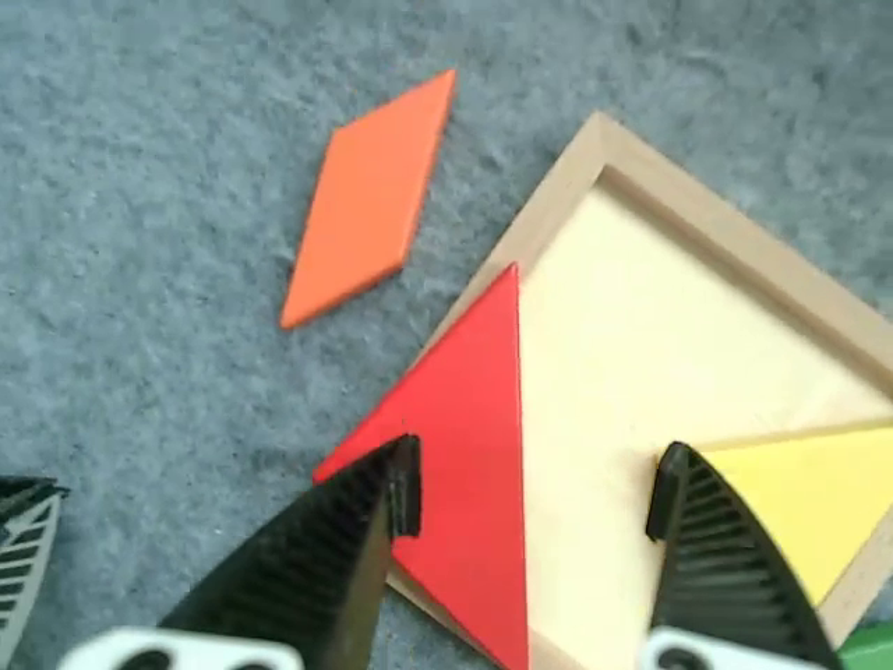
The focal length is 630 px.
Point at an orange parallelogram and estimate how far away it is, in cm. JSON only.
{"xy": [370, 196], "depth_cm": 15.3}
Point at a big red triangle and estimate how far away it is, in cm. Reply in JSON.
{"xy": [468, 433], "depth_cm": 14.0}
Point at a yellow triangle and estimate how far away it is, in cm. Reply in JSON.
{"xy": [803, 503], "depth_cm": 14.9}
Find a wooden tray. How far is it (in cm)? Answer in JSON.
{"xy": [628, 157], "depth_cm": 15.2}
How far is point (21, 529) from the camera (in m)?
0.14
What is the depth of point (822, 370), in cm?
15.6
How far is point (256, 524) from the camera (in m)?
0.16
